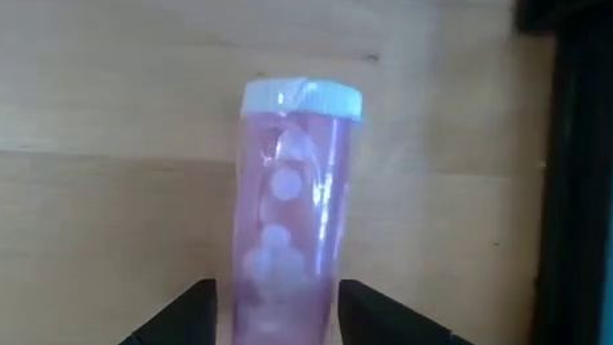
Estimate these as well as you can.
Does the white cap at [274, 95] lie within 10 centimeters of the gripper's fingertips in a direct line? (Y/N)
Y
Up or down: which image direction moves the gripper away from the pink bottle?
down
